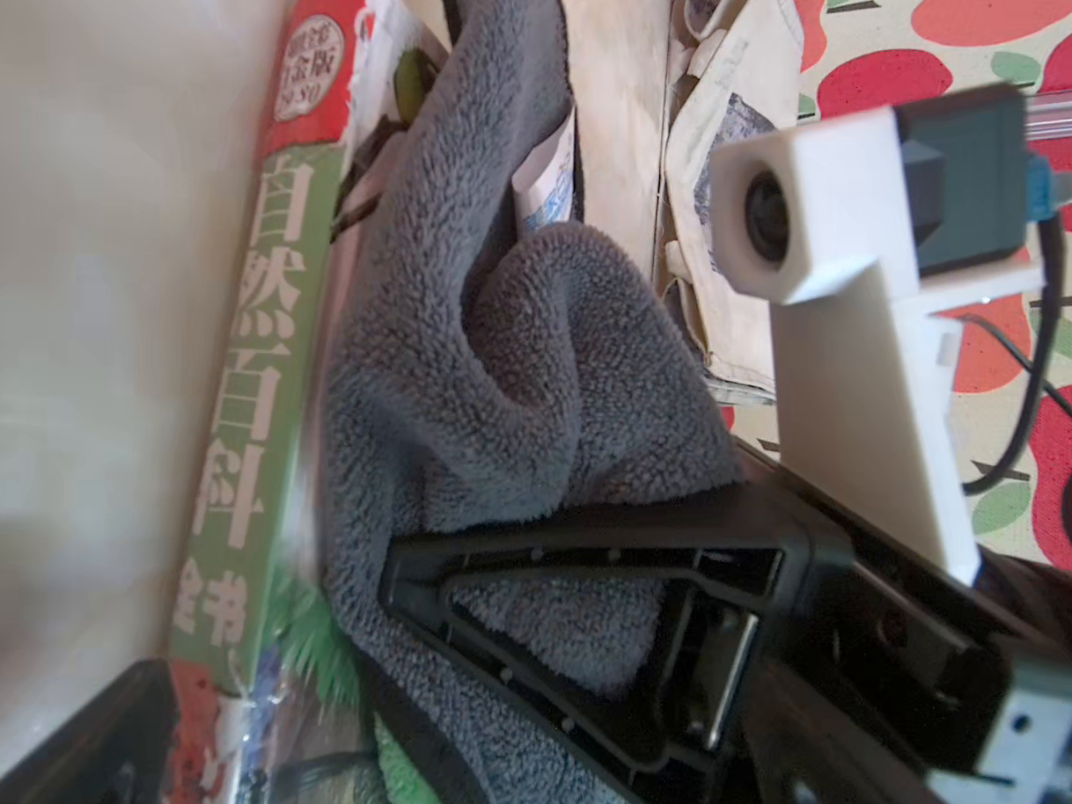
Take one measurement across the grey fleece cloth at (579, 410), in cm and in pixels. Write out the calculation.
Actual size: about 8.6 cm
Opposite edges: (335, 344), (731, 452)
Size in the image = sqrt((731 - 335)^2 + (452 - 344)^2) = 410 px
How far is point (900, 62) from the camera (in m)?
0.64
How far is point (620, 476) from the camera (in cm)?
12.1
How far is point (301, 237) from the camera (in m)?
0.12
